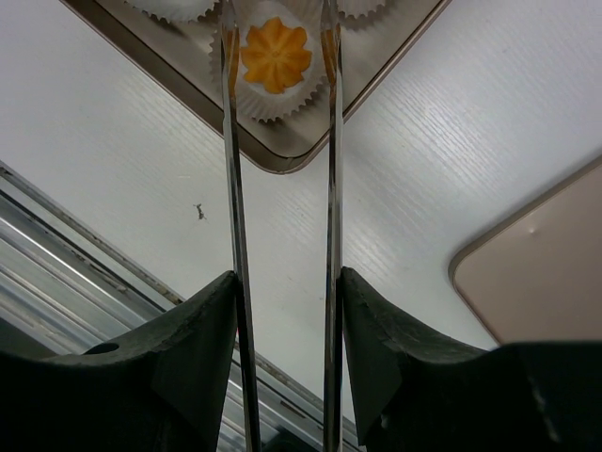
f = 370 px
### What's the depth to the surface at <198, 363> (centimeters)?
Depth: 9.0 centimeters.

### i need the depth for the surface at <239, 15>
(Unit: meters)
Roughly 0.223 meters from the viewpoint.

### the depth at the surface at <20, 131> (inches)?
About 10.5 inches from the camera.

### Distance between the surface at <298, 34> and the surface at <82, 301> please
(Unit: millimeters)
My estimate is 277 millimeters.

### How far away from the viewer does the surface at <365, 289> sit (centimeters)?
The depth is 11.6 centimeters.

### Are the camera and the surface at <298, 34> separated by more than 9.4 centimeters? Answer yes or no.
Yes.

